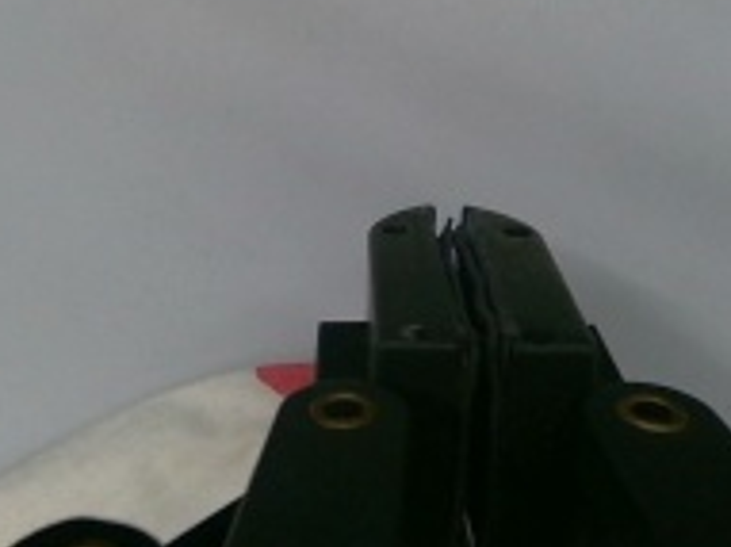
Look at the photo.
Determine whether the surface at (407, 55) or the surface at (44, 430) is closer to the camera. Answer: The surface at (44, 430).
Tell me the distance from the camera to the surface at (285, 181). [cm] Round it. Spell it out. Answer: Fifteen centimetres.
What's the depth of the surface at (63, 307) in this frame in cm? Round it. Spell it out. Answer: Fourteen centimetres.
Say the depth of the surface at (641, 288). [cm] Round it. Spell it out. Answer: Fourteen centimetres.
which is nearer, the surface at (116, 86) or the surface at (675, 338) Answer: The surface at (675, 338).
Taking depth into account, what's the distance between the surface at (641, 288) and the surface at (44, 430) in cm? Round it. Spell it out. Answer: Ten centimetres.
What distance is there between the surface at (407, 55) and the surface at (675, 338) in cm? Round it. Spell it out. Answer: Seven centimetres.
